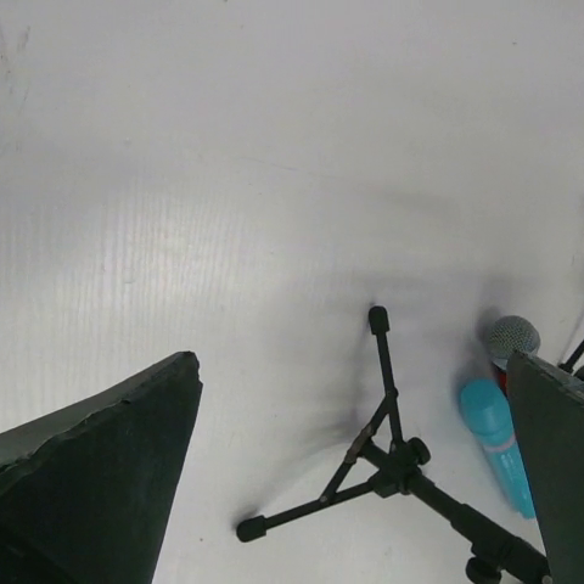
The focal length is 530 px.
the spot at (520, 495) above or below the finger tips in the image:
Below.
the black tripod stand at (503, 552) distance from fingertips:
22 centimeters.
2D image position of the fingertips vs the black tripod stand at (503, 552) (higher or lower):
Higher.
